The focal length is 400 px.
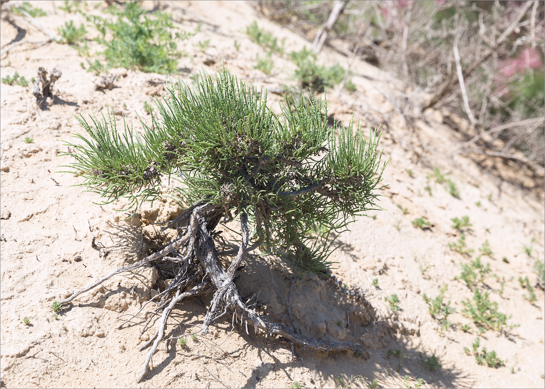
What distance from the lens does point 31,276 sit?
265cm

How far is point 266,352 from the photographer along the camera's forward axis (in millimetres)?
3027

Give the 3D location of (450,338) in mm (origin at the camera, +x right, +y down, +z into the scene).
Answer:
(1916, 1545, 4250)

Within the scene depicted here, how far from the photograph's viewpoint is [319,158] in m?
5.34

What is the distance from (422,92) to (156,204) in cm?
561

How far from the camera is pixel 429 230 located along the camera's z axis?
5.37 m

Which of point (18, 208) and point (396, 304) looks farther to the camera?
point (396, 304)

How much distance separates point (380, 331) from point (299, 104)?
2.43 m

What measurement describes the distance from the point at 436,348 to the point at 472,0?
28.8 feet

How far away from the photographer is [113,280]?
9.27 ft

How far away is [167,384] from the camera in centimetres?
253

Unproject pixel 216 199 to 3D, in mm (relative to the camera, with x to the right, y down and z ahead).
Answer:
(-357, 34, 2520)

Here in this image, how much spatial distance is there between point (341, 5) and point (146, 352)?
6.91 meters

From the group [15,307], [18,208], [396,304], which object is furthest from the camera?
[396,304]

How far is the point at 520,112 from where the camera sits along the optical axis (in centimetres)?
857

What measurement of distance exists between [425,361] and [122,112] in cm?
405

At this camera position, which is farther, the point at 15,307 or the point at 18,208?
the point at 18,208

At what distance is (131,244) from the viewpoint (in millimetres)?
3041

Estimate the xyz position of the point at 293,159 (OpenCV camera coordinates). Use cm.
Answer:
(14, -23, 263)

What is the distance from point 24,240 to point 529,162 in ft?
29.4

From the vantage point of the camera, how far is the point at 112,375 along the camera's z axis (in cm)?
243

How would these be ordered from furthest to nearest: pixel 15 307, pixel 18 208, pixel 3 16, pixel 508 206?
1. pixel 508 206
2. pixel 3 16
3. pixel 18 208
4. pixel 15 307

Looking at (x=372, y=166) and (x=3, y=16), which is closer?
(x=372, y=166)
